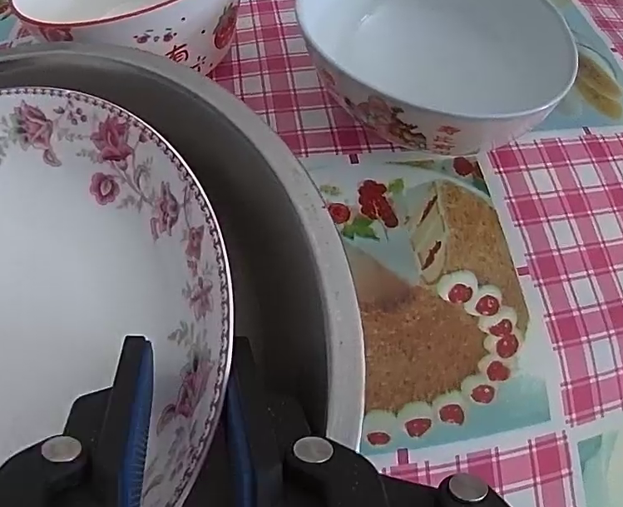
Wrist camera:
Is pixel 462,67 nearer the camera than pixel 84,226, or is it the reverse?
pixel 84,226

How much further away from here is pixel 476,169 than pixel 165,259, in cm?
approximately 7.1 centimeters

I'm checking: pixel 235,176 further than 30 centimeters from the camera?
no

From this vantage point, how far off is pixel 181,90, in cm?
approximately 15.1 centimeters

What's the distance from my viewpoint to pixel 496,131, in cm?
approximately 16.2 centimeters

